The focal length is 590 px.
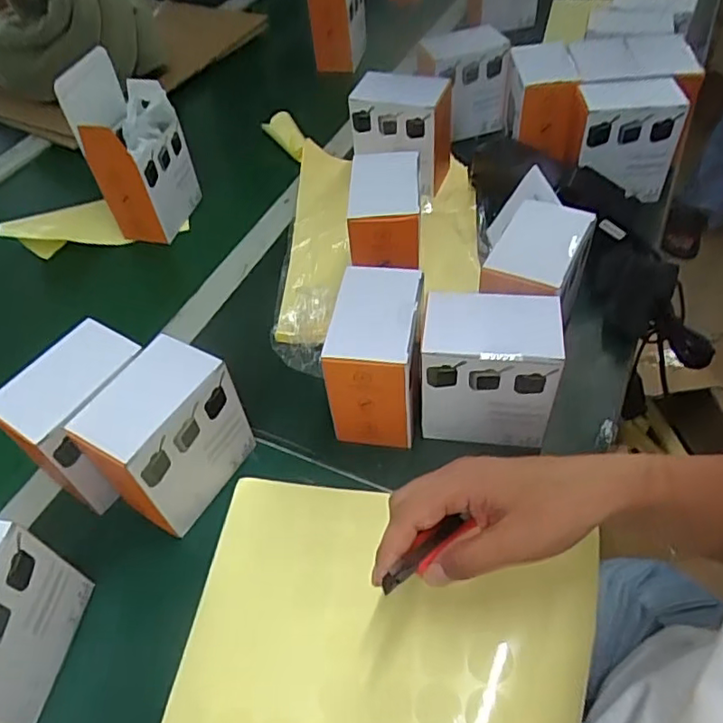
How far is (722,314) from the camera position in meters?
1.374

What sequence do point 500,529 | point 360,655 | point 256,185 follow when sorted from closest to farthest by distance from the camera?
1. point 500,529
2. point 360,655
3. point 256,185

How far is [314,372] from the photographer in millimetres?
543

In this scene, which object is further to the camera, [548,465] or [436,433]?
[436,433]

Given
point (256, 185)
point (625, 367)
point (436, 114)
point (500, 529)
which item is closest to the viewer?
point (500, 529)

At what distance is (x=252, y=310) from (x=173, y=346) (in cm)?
20.0

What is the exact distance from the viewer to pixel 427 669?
385mm

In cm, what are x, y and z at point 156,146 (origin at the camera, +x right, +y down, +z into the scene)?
(-22.3, -23.4, 64.5)

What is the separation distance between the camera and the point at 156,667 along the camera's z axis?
428mm

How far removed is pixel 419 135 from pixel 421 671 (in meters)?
0.497

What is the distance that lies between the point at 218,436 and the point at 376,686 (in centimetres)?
20.2

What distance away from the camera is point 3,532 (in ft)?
1.134

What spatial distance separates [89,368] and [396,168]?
319 mm

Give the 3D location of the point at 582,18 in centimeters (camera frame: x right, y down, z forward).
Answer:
(35.7, -55.4, 95.5)

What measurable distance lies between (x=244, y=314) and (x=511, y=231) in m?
0.285

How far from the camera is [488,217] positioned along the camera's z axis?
0.640 m

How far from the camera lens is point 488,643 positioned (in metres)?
0.386

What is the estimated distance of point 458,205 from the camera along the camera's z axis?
65.2 cm

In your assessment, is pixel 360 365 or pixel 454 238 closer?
pixel 360 365

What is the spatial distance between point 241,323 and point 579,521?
400 millimetres

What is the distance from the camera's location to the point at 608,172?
621mm

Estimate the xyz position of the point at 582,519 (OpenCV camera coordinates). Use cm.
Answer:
(12.4, 8.8, 33.1)

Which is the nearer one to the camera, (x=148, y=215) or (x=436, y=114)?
(x=436, y=114)
